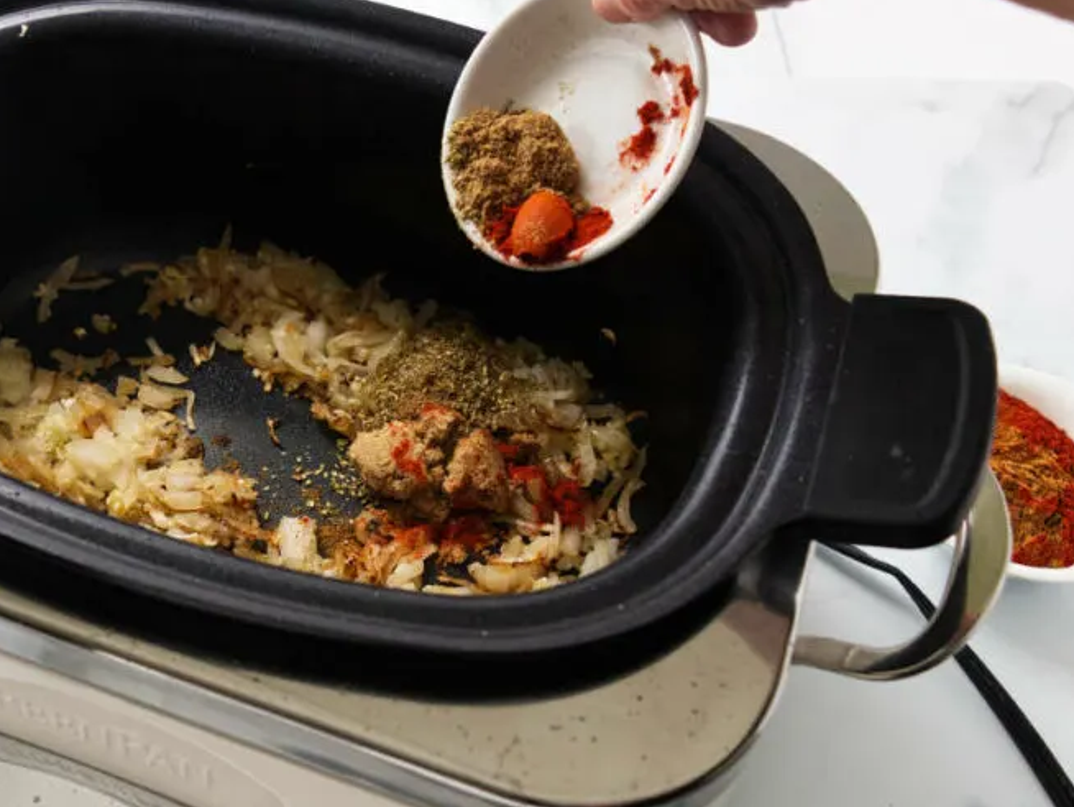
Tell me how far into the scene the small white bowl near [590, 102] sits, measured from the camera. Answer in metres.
It's about 0.589 m away.
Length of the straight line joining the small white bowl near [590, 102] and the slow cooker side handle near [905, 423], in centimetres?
16.6 cm or so.
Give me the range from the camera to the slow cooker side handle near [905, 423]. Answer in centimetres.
48.1 cm or so.
